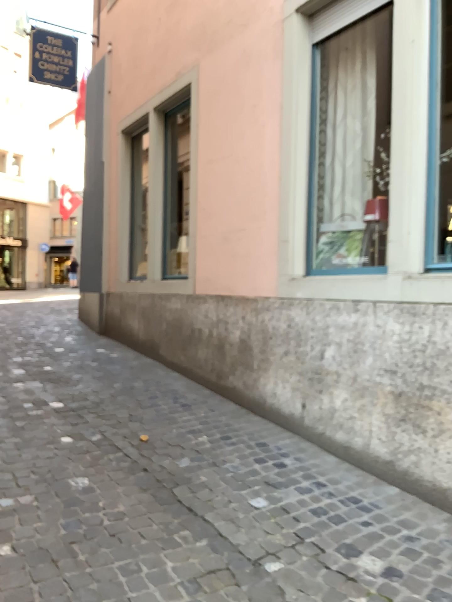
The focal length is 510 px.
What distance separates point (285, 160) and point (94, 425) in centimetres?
250

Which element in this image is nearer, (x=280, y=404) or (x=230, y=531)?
(x=230, y=531)

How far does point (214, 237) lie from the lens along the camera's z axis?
4.84 meters

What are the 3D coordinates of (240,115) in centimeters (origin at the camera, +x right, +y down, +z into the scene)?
(12, -163, 450)

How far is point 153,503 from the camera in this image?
8.54 feet

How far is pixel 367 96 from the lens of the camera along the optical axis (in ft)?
12.7

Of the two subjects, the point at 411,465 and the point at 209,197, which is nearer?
the point at 411,465

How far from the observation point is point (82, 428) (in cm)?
356

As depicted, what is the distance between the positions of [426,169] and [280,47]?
5.64 ft

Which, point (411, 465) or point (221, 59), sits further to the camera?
point (221, 59)

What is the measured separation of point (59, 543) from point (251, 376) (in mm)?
2276

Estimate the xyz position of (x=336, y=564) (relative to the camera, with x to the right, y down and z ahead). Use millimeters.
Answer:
(474, 1148, 2193)

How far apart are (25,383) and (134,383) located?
95cm

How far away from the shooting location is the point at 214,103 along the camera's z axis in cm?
486

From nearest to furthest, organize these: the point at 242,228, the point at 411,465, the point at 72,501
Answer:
the point at 72,501, the point at 411,465, the point at 242,228

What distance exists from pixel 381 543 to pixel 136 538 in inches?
44.2

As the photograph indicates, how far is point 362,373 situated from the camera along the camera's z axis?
10.5 feet

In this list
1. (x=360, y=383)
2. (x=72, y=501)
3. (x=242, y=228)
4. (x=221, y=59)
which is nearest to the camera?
(x=72, y=501)

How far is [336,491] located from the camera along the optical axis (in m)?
2.82

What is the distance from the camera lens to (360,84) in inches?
153

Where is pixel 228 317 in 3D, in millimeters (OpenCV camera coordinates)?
(13, 163, 4543)

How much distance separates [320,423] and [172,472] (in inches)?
43.9

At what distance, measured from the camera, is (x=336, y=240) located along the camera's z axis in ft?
12.8
